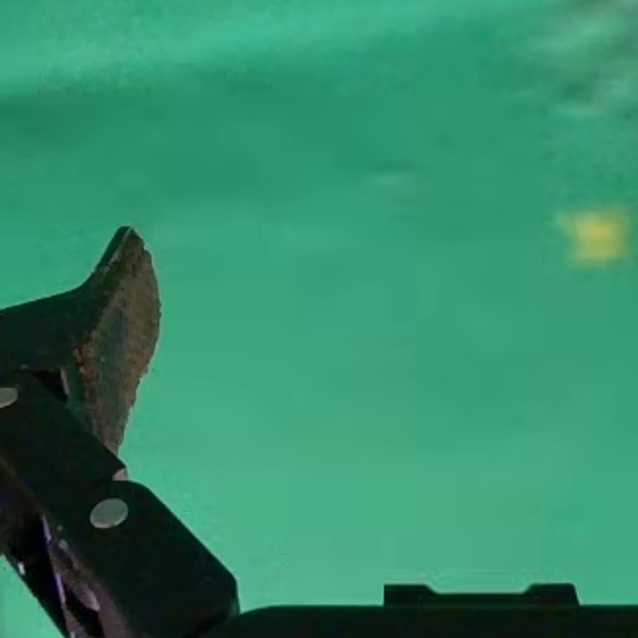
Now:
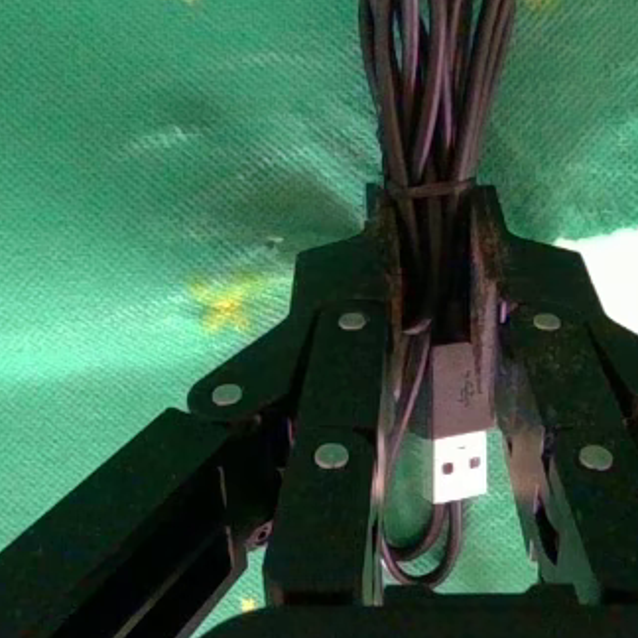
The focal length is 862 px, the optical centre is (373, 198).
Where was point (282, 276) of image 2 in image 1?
out of view
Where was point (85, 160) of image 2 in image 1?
out of view
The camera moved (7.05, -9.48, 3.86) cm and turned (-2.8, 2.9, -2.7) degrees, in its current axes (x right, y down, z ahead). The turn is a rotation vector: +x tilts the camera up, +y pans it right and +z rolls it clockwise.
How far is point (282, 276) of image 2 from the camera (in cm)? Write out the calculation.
Same point in image 1: out of view, so can't triangulate
Estimated depth: about 17.6 cm
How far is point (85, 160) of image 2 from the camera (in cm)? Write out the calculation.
Same point in image 1: out of view, so can't triangulate
Estimated depth: about 17.5 cm
